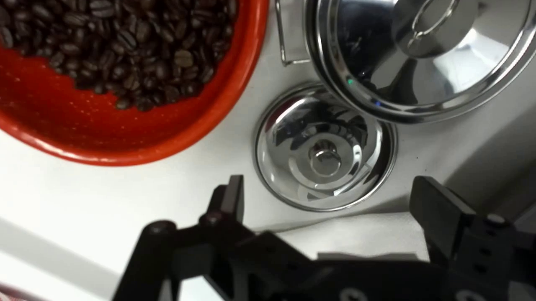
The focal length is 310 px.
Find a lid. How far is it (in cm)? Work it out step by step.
Location: (326, 146)
Edges: (262, 118), (378, 187)
Size in the image = sqrt((378 - 262)^2 + (187 - 118)^2) = 135 px
True size ≈ 8.7 cm
Depth = focal length * true size / size in the image = 310 * 8.7 / 135 = 20.0 cm
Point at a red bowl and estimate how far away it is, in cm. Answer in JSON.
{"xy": [65, 120], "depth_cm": 17.0}
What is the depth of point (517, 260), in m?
0.11
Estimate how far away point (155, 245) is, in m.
0.10
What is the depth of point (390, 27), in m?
0.13
